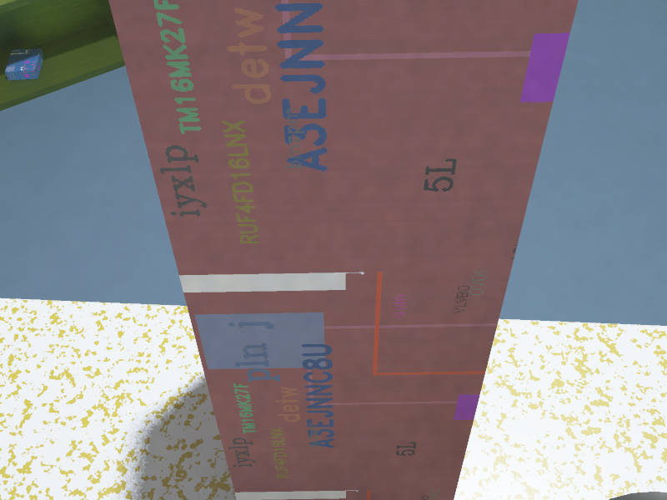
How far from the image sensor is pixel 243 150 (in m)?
0.141

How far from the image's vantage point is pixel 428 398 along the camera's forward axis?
208 mm

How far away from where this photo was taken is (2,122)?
1.836m

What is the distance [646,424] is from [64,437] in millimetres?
206

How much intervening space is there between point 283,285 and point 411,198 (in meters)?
0.036

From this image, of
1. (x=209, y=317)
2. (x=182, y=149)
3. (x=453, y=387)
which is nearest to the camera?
(x=182, y=149)

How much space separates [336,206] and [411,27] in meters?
0.041

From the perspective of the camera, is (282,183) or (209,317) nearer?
(282,183)

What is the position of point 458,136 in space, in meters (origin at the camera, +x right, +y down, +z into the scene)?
(0.022, -0.020, 0.139)

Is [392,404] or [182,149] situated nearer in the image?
[182,149]

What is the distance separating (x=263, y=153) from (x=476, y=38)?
0.042 metres

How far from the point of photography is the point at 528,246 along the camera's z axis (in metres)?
1.578

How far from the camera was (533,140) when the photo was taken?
14.0 centimetres

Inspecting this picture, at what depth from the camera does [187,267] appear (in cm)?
16.6

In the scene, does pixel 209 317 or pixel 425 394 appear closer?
pixel 209 317

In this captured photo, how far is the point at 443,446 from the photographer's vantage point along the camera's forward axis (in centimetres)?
22.9

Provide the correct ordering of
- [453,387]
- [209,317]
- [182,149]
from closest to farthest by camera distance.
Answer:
1. [182,149]
2. [209,317]
3. [453,387]

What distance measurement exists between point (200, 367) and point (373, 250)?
0.522 feet

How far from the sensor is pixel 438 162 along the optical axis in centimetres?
14.4

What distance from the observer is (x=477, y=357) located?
0.194 metres

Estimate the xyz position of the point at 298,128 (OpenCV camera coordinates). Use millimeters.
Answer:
(-6, -21, 138)

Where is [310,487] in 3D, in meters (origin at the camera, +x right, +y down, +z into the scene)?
(-0.007, 0.073, 0.249)

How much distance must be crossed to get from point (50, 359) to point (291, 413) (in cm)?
13.4
